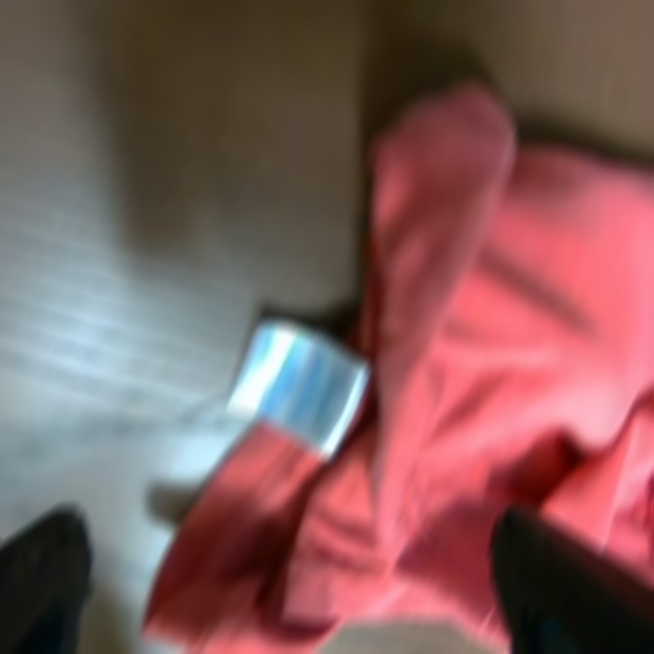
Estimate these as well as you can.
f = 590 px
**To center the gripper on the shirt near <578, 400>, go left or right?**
right

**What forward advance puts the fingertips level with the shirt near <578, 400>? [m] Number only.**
0.073

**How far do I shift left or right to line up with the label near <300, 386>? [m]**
right 0.003

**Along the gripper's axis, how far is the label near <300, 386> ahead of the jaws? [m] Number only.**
0.081

